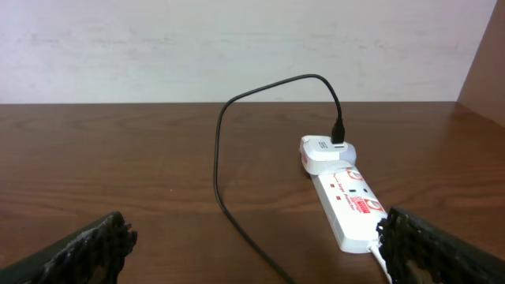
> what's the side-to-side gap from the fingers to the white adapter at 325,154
97 mm right.
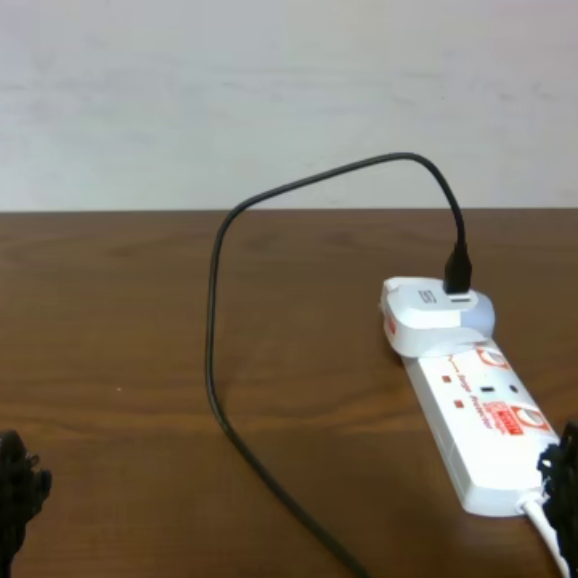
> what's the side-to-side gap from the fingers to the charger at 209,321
58 mm left.
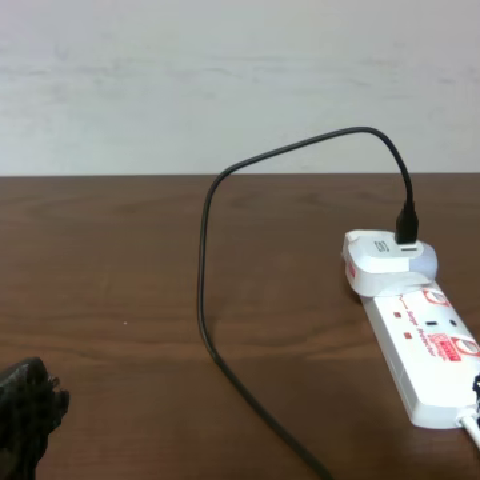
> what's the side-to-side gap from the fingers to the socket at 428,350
113 mm right.
